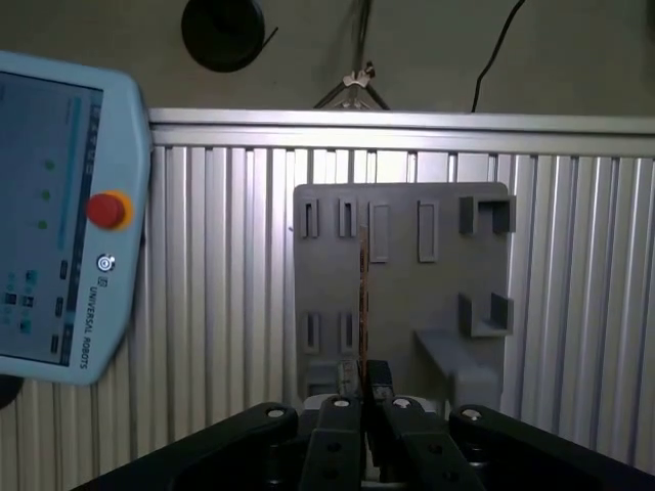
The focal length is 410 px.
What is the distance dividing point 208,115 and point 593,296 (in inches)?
16.48

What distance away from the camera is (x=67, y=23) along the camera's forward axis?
3.797ft

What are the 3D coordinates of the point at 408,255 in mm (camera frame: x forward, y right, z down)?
(391, 78, 5)

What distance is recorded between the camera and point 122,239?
0.367 meters

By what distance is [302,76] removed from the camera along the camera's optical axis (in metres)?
1.153

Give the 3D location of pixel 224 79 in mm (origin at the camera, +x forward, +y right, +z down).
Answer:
(1161, -299, -492)

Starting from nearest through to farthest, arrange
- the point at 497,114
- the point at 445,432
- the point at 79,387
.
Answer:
the point at 445,432
the point at 497,114
the point at 79,387

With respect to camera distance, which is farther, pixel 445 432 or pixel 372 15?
pixel 372 15

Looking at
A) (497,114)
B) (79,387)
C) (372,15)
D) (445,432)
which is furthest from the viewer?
(372,15)

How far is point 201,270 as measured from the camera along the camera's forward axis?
40.1cm

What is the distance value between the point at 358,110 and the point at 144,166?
0.206 meters

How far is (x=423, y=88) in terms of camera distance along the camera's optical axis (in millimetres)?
1139

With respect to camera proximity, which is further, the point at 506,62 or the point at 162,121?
the point at 506,62

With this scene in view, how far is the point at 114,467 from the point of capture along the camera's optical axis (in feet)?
1.378

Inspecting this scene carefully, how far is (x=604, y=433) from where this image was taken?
41.0cm

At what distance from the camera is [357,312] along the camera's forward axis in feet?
1.293

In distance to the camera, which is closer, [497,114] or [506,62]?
[497,114]

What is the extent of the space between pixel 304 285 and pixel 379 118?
0.177 metres

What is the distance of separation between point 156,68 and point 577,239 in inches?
46.83

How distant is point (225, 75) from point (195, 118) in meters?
0.876

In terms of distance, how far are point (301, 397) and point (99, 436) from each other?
8.56 inches

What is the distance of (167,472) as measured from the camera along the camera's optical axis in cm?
8.3

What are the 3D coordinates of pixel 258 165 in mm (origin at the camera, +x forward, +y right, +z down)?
(393, -68, -82)
